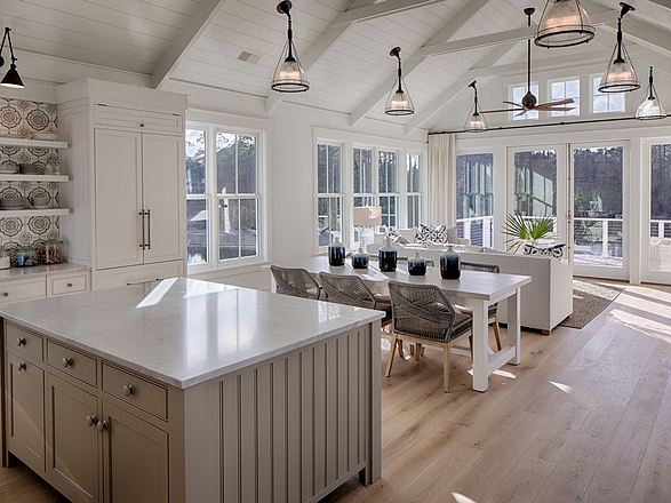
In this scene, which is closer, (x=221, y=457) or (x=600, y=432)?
(x=221, y=457)

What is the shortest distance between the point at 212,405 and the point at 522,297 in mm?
4304

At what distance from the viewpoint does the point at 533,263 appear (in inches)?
207

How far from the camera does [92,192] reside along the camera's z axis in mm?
4276

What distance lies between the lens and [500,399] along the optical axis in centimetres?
371

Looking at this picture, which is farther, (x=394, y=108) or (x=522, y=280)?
(x=394, y=108)

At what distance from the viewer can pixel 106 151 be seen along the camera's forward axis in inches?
170

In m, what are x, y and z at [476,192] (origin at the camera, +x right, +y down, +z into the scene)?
(2.47, -1.04, 9.61)

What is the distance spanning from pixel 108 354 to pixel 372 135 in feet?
22.0

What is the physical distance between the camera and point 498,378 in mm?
4124

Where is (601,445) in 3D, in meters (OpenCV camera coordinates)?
(1.46, 1.06, 2.99)

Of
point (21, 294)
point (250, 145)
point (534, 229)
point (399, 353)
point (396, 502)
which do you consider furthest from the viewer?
point (534, 229)

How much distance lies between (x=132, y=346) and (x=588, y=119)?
820 cm

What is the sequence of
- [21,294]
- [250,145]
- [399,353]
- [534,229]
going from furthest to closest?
1. [534,229]
2. [250,145]
3. [399,353]
4. [21,294]

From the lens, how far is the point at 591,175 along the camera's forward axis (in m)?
8.46

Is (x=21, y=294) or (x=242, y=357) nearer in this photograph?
(x=242, y=357)

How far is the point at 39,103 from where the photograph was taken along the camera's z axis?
4.45m

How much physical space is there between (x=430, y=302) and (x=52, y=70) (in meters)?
3.51

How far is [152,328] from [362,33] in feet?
15.7

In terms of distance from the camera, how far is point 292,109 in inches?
263

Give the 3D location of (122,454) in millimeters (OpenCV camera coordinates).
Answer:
(-781, 746, 2016)

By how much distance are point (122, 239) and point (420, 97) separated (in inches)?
217

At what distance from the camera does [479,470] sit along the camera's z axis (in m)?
2.74
